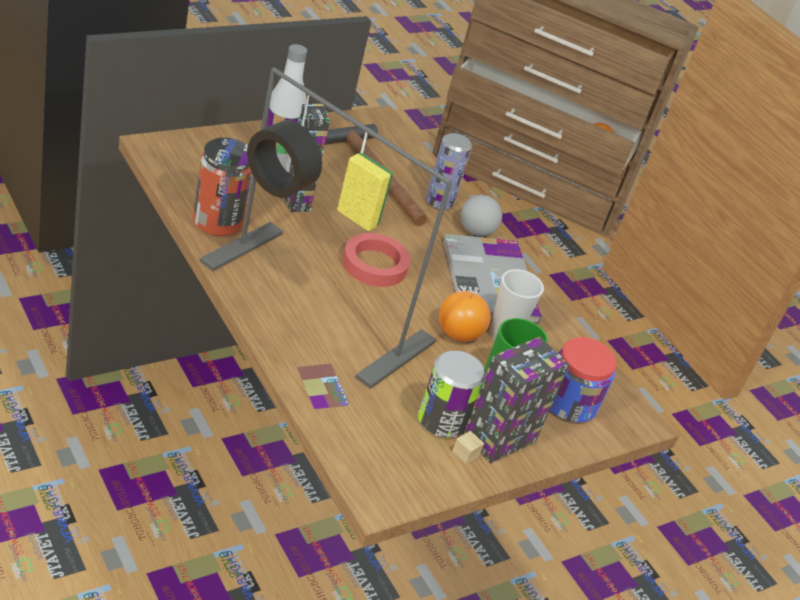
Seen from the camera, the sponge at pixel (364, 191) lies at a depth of 1.70 metres.
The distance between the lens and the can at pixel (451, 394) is 1.68 metres.
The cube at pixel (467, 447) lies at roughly 1.70 metres from the camera.
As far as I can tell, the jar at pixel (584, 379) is 1.77 metres from the camera.
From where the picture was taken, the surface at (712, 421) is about 3.05 metres away.
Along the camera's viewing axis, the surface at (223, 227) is 1.96 metres out.
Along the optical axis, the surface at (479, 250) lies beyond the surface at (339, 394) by 0.31 metres.
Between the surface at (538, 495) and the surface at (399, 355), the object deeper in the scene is the surface at (538, 495).
